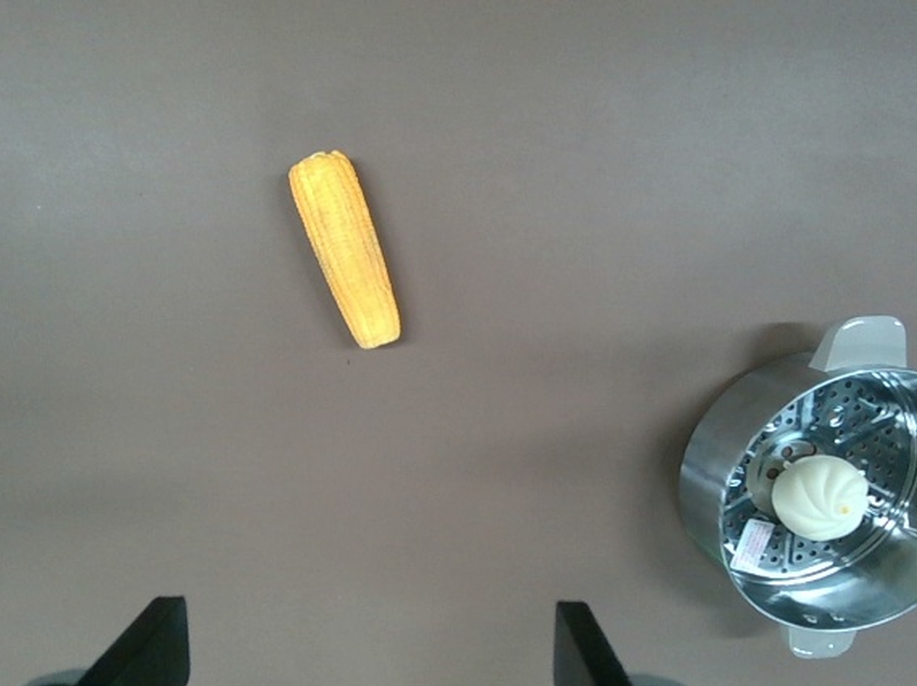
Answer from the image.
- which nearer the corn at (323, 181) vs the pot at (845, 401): corn
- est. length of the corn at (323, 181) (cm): 15
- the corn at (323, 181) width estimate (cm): 5
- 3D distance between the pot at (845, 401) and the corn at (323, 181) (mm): 496
